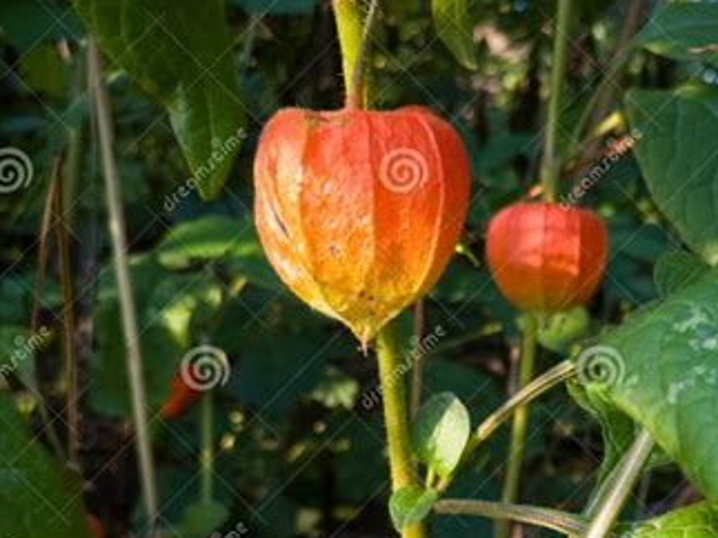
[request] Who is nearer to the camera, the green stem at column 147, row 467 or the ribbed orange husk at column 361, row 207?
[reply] ribbed orange husk
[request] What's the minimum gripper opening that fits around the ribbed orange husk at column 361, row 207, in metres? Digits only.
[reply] 0.046
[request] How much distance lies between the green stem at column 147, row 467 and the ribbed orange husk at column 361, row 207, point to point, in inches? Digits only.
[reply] 12.3
